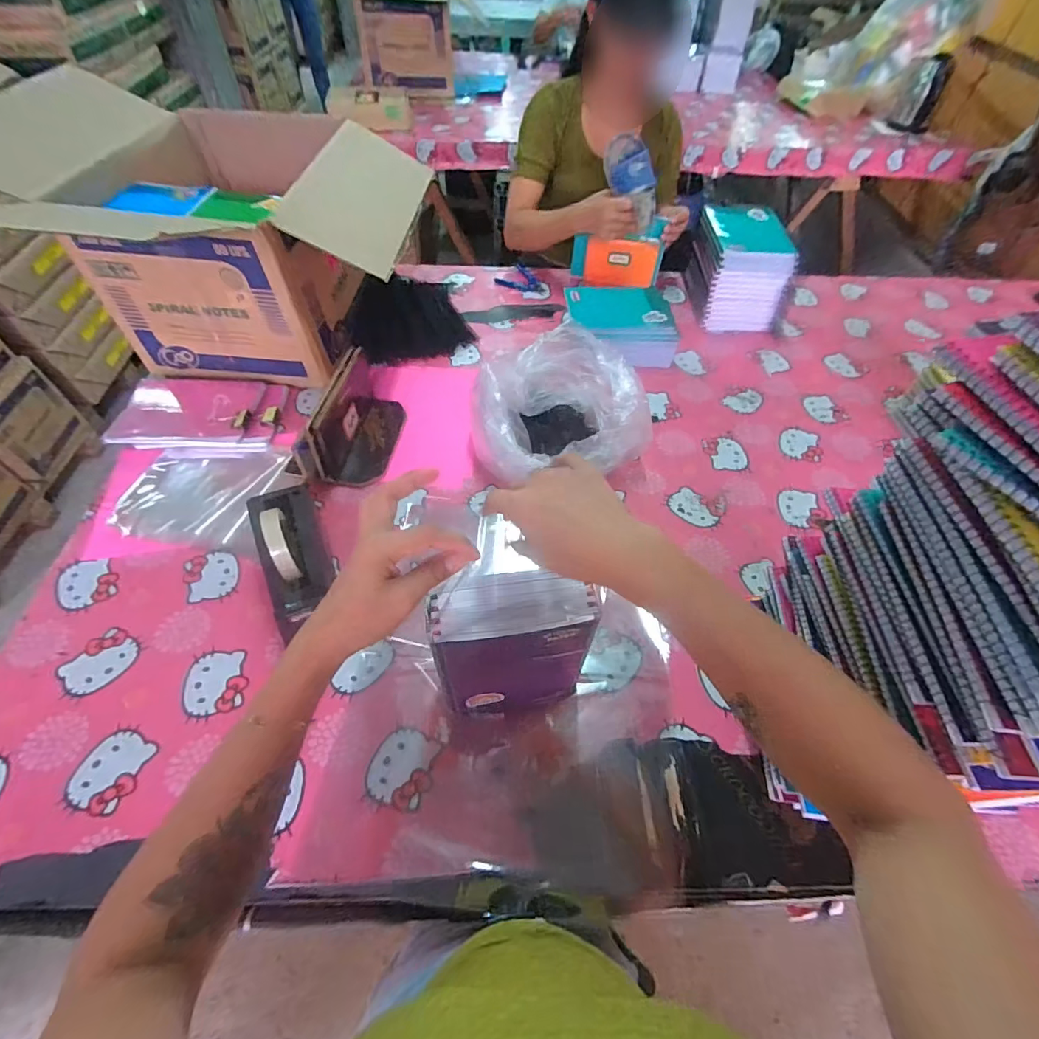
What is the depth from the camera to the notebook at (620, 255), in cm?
111.4
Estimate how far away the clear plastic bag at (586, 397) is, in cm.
81.9
